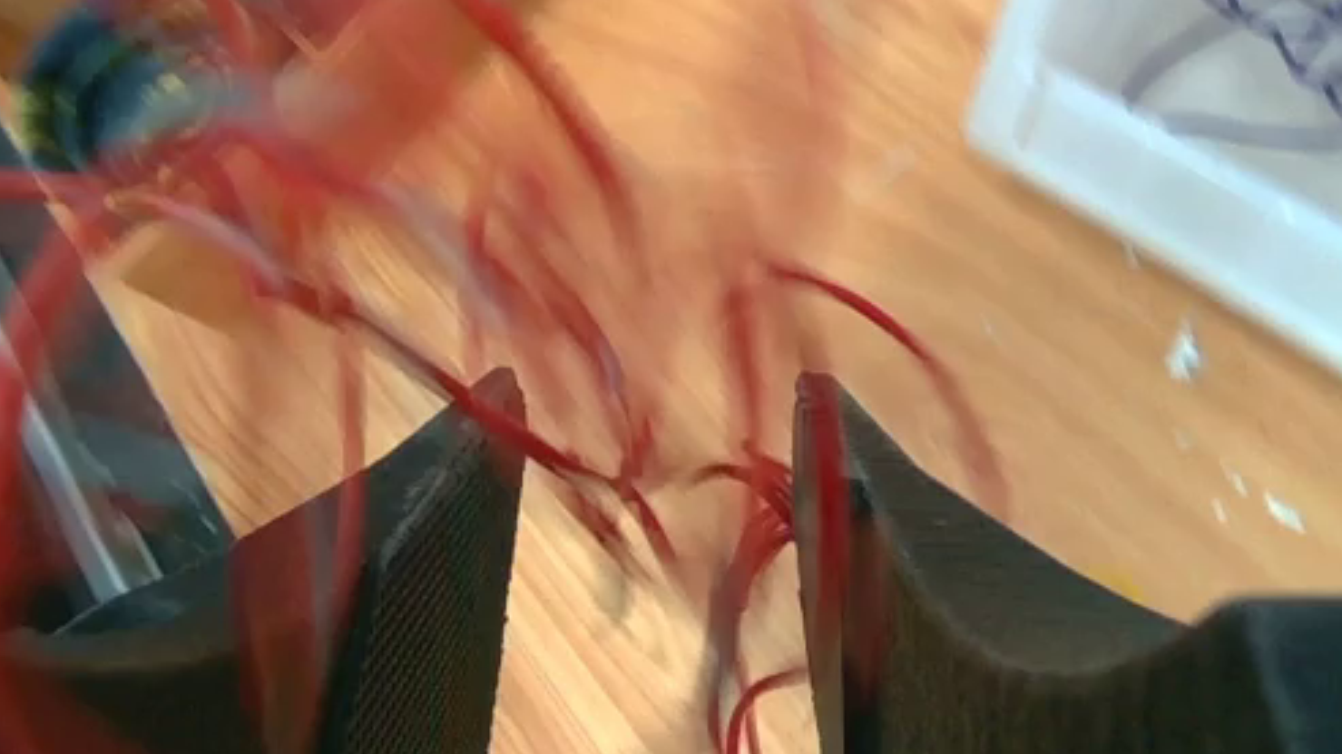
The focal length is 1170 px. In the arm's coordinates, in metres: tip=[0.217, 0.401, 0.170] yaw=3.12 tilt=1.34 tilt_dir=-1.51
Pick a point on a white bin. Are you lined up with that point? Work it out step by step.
White bin: pixel (1267, 238)
Spot straight below the gripper: (889, 603)
Offset right in the image ≈ 0.093 m
Offset up in the image ≈ 0.063 m
Image right, in the arm's axes = (cos(yaw), sin(yaw)) = (cos(3.12), sin(3.12)) = (-1.000, 0.022)
Image up, in the arm's axes = (-sin(yaw), cos(yaw)) = (-0.022, -1.000)
Move = offset right × image right + offset up × image up = 0.093 × (-1.000, 0.022) + 0.063 × (-0.022, -1.000) = (-0.094, -0.061) m
New position = tip + move = (0.217, 0.401) + (-0.094, -0.061) = (0.123, 0.340) m
Distance to move = √((-0.094)² + (-0.061)²) = 0.112 m
Lined up (within 0.02 m)? 0.112 ≥ 0.02, so no
